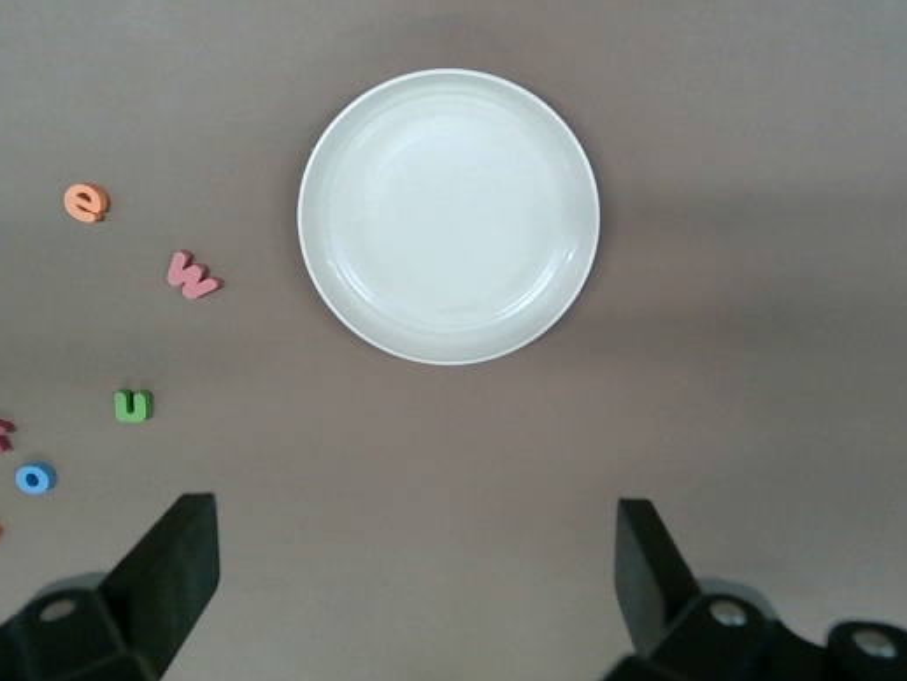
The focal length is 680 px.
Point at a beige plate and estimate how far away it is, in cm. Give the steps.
Pixel: (446, 218)
Edge pixels: (297, 216), (600, 216)
Apparent span = 600 - 297 = 303 px
Physical span ~ 19.9 cm
Distance = focal length * physical span / apparent span = 680 * 19.9 / 303 = 44.7 cm
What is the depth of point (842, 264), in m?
0.479
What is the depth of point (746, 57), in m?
0.444
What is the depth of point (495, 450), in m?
0.518
